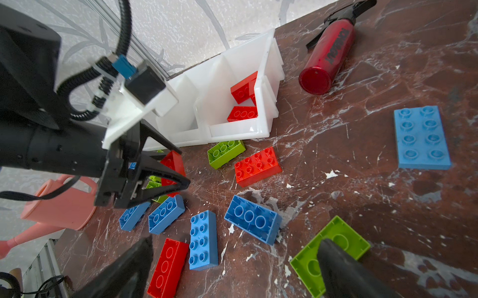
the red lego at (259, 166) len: 6.2 cm
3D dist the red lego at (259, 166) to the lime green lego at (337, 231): 11.0 cm
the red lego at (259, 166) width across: 3.6 cm
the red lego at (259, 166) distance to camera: 23.3 cm
